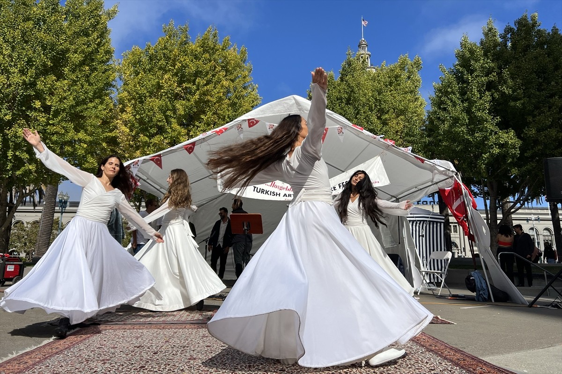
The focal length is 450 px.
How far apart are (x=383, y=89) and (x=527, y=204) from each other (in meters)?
9.98

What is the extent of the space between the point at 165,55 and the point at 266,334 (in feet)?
65.4

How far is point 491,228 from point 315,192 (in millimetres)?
18840

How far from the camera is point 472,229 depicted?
870 cm

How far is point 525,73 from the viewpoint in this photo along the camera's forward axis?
18156 millimetres

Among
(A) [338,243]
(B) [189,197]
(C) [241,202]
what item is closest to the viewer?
(A) [338,243]

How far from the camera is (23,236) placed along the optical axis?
174 feet

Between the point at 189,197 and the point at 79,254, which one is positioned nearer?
the point at 79,254

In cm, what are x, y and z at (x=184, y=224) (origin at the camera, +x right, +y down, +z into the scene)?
(-158, 61, 730)

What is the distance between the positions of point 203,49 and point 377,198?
17.2 metres

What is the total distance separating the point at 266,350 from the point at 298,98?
5.90 metres

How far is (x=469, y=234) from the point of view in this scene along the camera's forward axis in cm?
894

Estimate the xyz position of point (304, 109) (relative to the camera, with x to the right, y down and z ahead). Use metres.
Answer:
(0.44, -1.46, 8.35)

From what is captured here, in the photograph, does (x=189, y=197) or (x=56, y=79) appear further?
(x=56, y=79)

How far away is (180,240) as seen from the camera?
7.09m

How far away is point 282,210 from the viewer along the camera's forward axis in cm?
1512

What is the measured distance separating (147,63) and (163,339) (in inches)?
750

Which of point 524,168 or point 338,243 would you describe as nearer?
point 338,243

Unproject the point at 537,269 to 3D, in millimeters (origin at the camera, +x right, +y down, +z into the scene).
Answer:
(10049, 3258, 17469)

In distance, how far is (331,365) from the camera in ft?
8.96

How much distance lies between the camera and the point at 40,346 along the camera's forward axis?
422 centimetres

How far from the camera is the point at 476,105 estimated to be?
18.8 meters

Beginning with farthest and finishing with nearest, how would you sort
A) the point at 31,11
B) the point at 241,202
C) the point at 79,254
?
the point at 31,11
the point at 241,202
the point at 79,254
